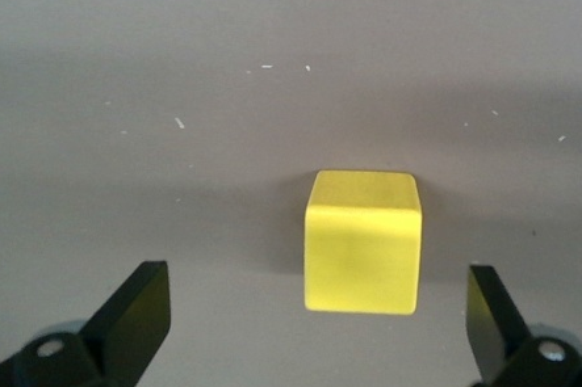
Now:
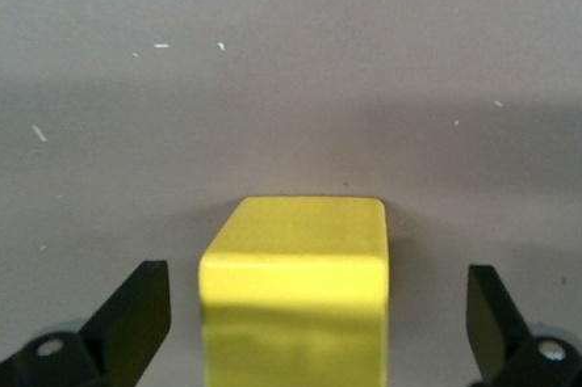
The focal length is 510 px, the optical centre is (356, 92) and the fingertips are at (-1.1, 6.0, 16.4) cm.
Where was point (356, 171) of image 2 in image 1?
[396, 152]
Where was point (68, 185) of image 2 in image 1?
[198, 158]
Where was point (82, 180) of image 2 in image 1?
[207, 155]
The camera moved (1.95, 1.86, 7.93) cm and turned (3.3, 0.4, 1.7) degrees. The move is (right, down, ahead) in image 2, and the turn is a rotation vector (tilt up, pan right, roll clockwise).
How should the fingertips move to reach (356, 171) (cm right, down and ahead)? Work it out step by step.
In image 1: (396, 152)
Lens distortion: small
Without the rotation = (396, 152) rotated by (-3.3, -0.4, -1.7) degrees = (395, 181)
Parallax in x = 395 - 356 = 39 px
Pixels from centre = 395 - 356 = 39 px
Depth = (focal length * move right - pixels from centre * move ahead) / parallax = (510 * 1.95 - 39 * 7.93) / 39 = (994.5 - 309.27) / 39 = 685.23 / 39 = 17.6 cm
Right of the camera = (x - centre x) * depth / focal length = (356 - 356) * 17.6 / 510 = 0.0 cm
Down from the camera = (y - centre y) * depth / focal length = (171 - 92) * 17.6 / 510 = 2.7 cm
From the fingertips = (right, down, depth) - fingertips = (0.0, 2.7, 17.6) - (-1.1, 6.0, 16.4) = (1.1, -3.3, 1.2) cm
If I closed now, would that point be between the fingertips? no
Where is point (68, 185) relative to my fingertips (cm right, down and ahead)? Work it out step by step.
In image 1: (198, 158)
Lens distortion: small
Without the rotation = (198, 158) rotated by (-3.3, -0.4, -1.7) degrees = (195, 193)
Parallax in x = 195 - 68 = 127 px
Pixels from centre = 195 - 356 = -161 px
Depth = (focal length * move right - pixels from centre * move ahead) / parallax = (510 * 1.95 - (-161) * 7.93) / 127 = (994.5 - (-1276.73)) / 127 = 2271.23 / 127 = 17.9 cm
Right of the camera = (x - centre x) * depth / focal length = (68 - 356) * 17.9 / 510 = -10.1 cm
Down from the camera = (y - centre y) * depth / focal length = (185 - 92) * 17.9 / 510 = 3.3 cm
From the fingertips = (right, down, depth) - fingertips = (-10.1, 3.3, 17.9) - (-1.1, 6.0, 16.4) = (-9.0, -2.7, 1.5) cm
If I closed now, would that point be between the fingertips? no
